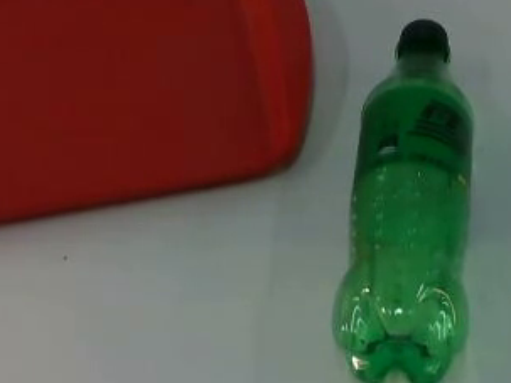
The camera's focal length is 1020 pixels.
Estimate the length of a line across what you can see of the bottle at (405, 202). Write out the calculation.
Physical span ≈ 5.7 cm
Opposite edges: (351, 201), (467, 204)
Span in pixels = √((467 - 351)² + (204 - 201)²) = 116 px
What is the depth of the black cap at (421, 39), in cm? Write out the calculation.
Physical span ≈ 2.7 cm
Opposite edges: (401, 38), (448, 41)
Span in pixels = √((448 - 401)² + (41 - 38)²) = 47 px
Distance from the camera = focal length × physical span / span in pixels = 1020 × 2.7 / 47 = 58.6 cm
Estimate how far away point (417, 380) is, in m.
0.473
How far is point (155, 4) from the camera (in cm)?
70.0
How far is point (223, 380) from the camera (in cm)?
49.4
